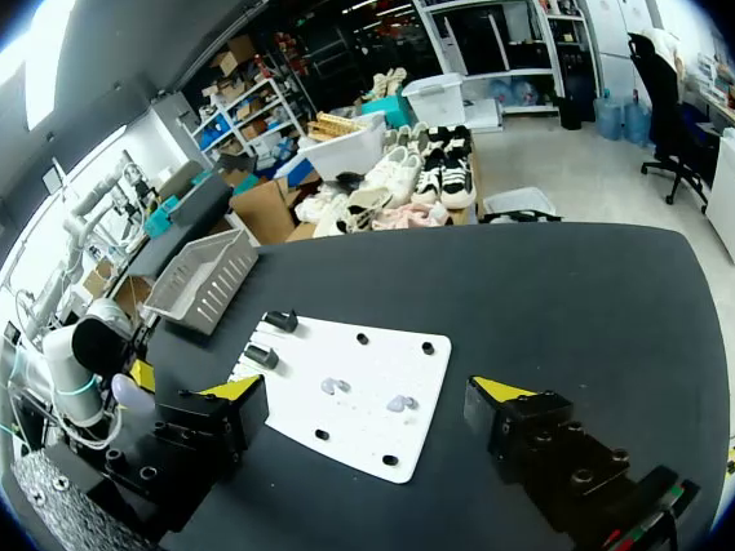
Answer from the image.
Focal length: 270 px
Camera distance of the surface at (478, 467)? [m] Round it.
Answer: 0.18 meters.
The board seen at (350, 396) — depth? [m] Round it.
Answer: 0.27 meters.
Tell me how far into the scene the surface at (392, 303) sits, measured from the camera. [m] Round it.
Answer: 0.35 meters.
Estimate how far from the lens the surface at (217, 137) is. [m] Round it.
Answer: 3.65 meters.
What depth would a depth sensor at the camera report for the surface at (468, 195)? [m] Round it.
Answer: 0.78 meters.
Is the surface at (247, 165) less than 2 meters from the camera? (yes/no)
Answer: No.
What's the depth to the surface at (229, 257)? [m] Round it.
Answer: 0.51 meters.
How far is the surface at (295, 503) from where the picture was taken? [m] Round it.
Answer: 0.21 meters.
